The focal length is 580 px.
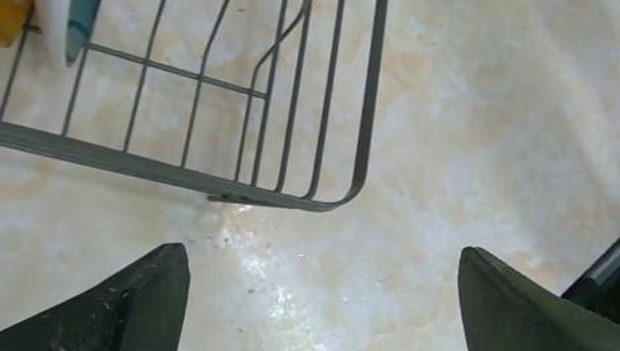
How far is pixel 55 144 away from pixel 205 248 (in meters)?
0.14

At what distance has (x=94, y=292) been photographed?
0.356 ft

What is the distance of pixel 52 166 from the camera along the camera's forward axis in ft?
1.00

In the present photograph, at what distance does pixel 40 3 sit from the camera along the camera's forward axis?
19.9cm

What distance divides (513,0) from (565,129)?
11.5cm

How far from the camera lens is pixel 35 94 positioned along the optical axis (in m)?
0.31

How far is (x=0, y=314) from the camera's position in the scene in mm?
280

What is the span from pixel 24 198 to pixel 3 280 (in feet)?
0.14

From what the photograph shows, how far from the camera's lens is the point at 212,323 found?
0.32m

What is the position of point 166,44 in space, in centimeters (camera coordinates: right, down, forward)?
(-8.5, -7.7, 34.6)

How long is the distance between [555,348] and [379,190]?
0.987 ft

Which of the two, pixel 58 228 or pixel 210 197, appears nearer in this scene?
pixel 58 228

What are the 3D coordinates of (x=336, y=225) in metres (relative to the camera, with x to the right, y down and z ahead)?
(0.017, 0.032, 0.366)

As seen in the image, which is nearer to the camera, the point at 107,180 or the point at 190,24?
the point at 107,180

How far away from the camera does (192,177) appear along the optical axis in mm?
221

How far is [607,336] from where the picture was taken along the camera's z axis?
0.09m

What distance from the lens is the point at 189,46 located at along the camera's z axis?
0.35m

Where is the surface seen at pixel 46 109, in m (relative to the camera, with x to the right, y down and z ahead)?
(-0.140, -0.035, 0.309)

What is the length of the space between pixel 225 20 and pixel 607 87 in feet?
1.14

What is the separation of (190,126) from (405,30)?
182mm

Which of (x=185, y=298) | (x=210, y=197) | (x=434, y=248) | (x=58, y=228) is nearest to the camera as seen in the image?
(x=185, y=298)

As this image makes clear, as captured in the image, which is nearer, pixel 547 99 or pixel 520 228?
pixel 520 228

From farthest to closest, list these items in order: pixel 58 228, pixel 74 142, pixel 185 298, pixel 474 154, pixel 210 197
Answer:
pixel 474 154
pixel 210 197
pixel 58 228
pixel 74 142
pixel 185 298
